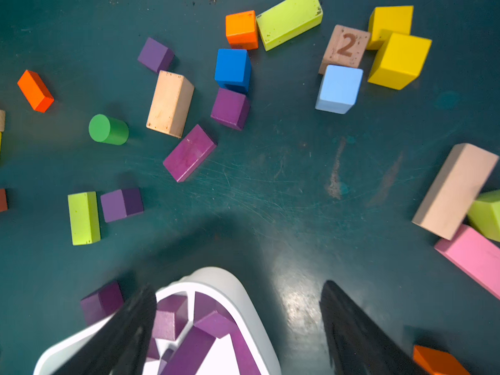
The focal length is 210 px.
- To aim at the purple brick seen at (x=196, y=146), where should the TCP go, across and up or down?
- 4.1 cm left; 1.5 cm up
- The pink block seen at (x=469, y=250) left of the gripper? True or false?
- False
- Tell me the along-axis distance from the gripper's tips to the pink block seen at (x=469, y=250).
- Approx. 7.0 cm
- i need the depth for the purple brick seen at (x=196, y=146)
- Approx. 22.8 cm
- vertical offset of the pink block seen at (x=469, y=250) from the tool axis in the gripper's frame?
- 4.0 cm down
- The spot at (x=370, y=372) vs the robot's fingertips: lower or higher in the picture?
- Lower
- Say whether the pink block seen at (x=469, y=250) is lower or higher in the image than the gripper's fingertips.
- Higher
